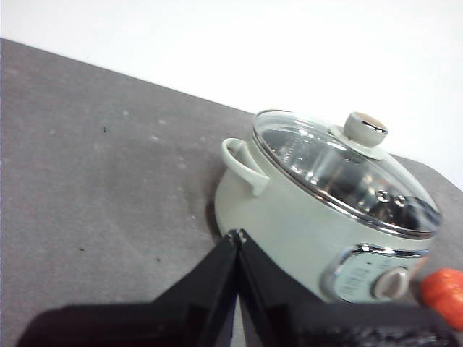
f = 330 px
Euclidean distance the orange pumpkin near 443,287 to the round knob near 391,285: 17.8 cm
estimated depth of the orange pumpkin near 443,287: 43.3 cm
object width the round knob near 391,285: 3.3 cm
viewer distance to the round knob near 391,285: 31.4 cm
